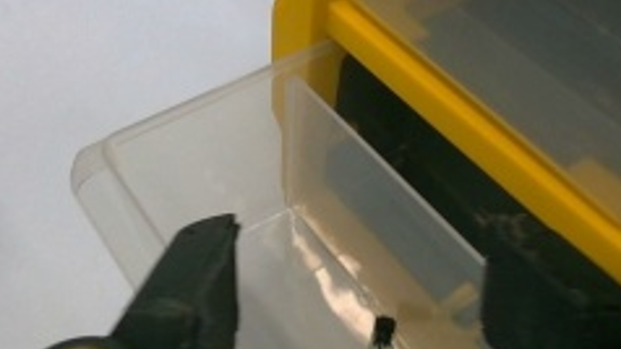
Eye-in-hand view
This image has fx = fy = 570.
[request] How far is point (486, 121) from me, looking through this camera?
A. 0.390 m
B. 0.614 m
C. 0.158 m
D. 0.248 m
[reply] C
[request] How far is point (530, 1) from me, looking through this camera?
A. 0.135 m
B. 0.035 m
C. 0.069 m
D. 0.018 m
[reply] A
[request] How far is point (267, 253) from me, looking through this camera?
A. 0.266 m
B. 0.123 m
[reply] A
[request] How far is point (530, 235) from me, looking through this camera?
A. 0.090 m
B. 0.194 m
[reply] A
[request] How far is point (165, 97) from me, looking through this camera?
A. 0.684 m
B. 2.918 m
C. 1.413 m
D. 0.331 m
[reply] D
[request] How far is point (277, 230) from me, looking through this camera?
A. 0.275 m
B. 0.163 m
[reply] A
